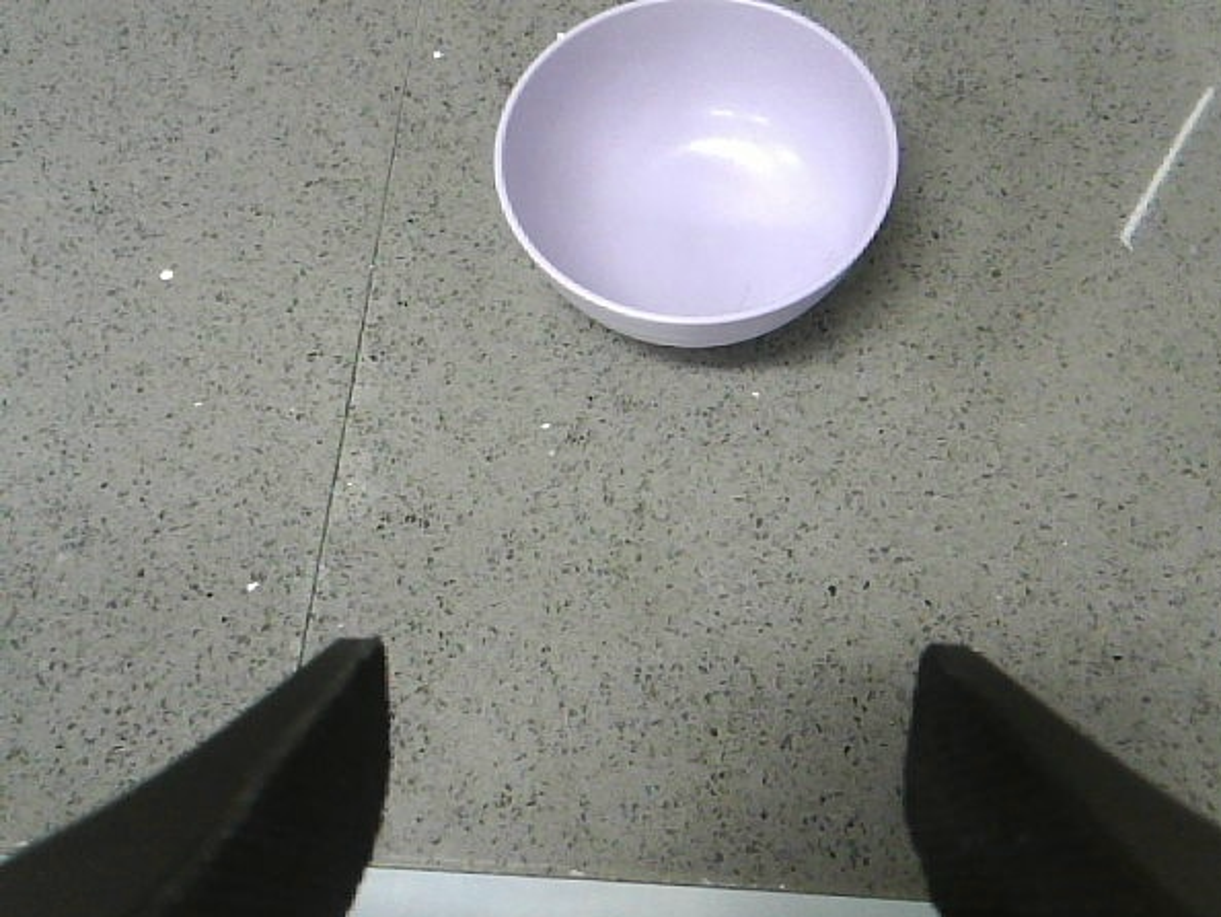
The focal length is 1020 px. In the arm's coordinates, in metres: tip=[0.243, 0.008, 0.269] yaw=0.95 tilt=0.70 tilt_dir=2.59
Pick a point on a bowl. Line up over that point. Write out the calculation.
Bowl: pixel (695, 153)
Spot straight below the gripper: (682, 777)
Error right in the picture ≈ 0.003 m
Error up in the picture ≈ 0.227 m
Picture right, in the arm's axes = (cos(yaw), sin(yaw)) = (cos(0.95), sin(0.95)) = (0.582, 0.813)
Picture up, in the arm's axes = (-sin(yaw), cos(yaw)) = (-0.813, 0.582)
Move = error right * picture right + error up * picture up = 0.003 * (0.582, 0.813) + 0.227 * (-0.813, 0.582) = (-0.183, 0.135) m
Target = tip + move = (0.243, 0.008) + (-0.183, 0.135) = (0.060, 0.143) m
Distance to move = sqrt((-0.183)^2 + 0.135^2) = 0.227 m
Lined up to begin with (within 0.02 m)? 0.227 >= 0.02, so no
